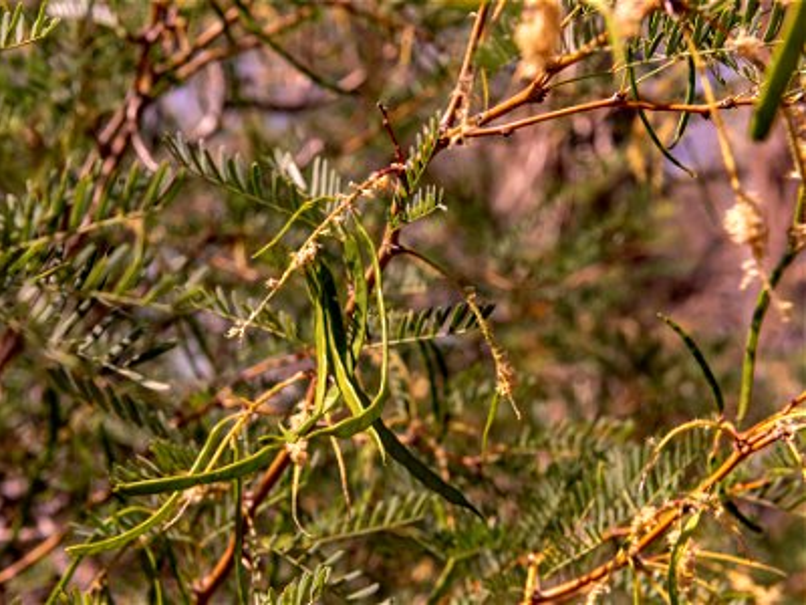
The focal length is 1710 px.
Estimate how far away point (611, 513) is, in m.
0.893
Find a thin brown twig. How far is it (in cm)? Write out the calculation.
Location: (605, 105)
Endpoints: (464, 130), (754, 97)
Apparent size = sqrt((754 - 464)^2 + (130 - 97)^2) = 292 px
Real size: about 12.5 cm
Distance from the camera = focal length * real size / apparent size = 1710 * 12.5 / 292 = 73.2 cm
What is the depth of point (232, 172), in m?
0.854
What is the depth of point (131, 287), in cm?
92.7
